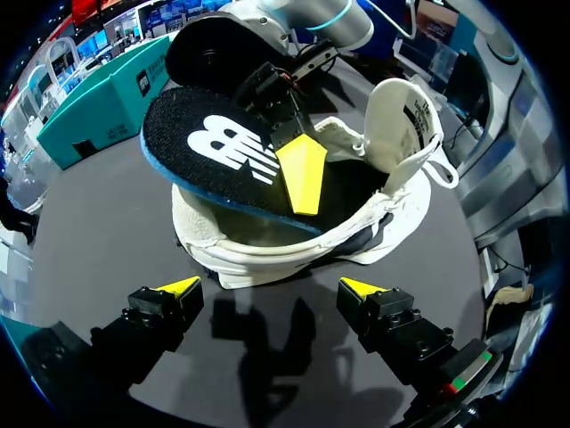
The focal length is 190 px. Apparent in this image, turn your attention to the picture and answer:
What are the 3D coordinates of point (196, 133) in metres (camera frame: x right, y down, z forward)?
(-0.033, -0.032, 0.065)

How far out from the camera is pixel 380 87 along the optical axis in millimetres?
85

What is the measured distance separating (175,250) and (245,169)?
16.1cm

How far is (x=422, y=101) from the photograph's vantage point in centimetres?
7.0

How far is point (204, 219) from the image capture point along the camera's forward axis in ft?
0.304

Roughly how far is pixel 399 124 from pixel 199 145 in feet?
0.398

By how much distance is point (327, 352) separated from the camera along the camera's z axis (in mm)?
151

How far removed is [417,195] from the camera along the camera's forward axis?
172mm

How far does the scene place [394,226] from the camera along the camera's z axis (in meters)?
0.167

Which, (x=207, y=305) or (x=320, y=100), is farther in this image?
(x=320, y=100)

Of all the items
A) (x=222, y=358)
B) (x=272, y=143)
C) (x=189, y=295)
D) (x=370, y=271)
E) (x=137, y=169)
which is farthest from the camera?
(x=137, y=169)

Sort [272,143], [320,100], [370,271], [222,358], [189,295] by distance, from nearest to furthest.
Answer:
[189,295], [272,143], [222,358], [370,271], [320,100]

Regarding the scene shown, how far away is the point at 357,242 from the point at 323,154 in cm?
7.8

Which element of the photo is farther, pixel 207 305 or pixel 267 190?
pixel 207 305

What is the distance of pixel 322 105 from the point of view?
0.328 meters

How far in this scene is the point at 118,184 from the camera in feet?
0.716

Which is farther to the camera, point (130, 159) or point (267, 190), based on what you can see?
point (130, 159)

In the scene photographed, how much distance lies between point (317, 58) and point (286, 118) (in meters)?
0.055

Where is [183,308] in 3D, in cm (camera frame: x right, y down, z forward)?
(-4.5, 4.5, 7.3)

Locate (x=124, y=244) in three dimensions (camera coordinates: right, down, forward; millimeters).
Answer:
(-200, 40, 180)

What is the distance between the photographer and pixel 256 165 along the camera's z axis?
3.34 inches

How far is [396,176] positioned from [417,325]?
7.8 cm

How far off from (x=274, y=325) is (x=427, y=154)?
0.603ft
